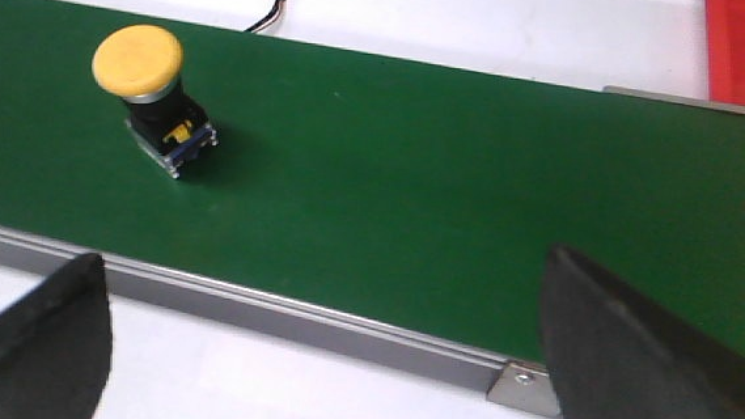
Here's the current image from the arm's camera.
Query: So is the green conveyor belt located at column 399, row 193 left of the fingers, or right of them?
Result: Right, as far as I can tell.
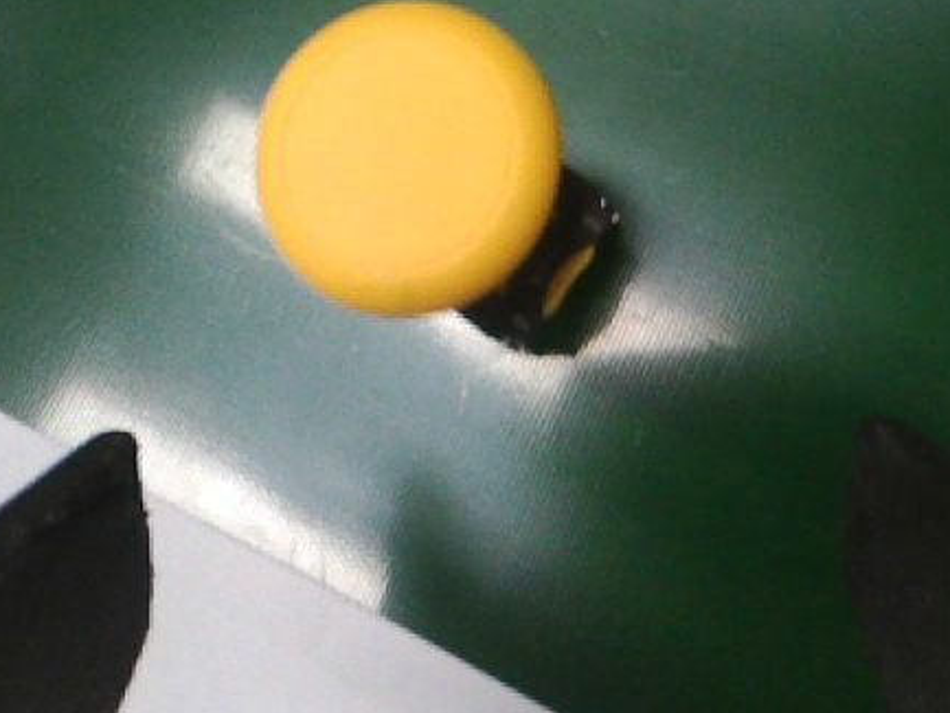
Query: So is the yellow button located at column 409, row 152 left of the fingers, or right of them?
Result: Left, as far as I can tell.
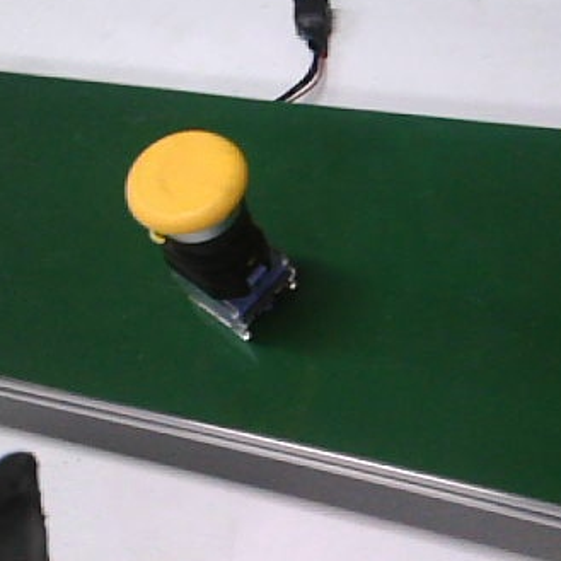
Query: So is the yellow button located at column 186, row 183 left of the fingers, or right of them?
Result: Left, as far as I can tell.
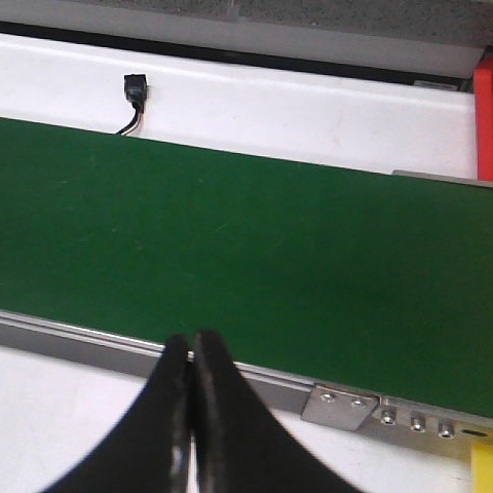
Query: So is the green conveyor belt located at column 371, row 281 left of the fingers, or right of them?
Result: Right, as far as I can tell.
